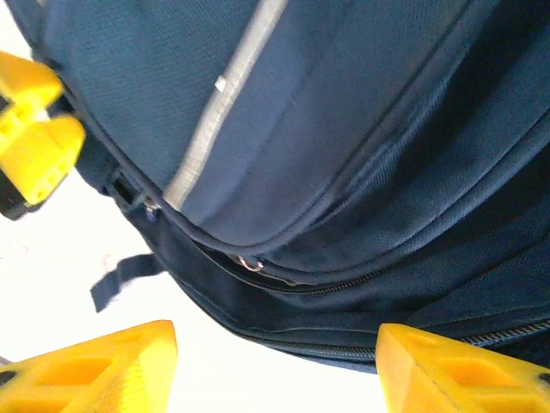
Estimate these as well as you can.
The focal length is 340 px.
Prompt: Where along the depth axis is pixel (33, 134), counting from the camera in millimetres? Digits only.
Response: 181

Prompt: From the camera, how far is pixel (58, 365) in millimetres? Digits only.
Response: 68

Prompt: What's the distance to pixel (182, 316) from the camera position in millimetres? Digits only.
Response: 263

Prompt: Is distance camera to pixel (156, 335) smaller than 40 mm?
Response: No

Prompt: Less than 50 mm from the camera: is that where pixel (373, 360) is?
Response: No

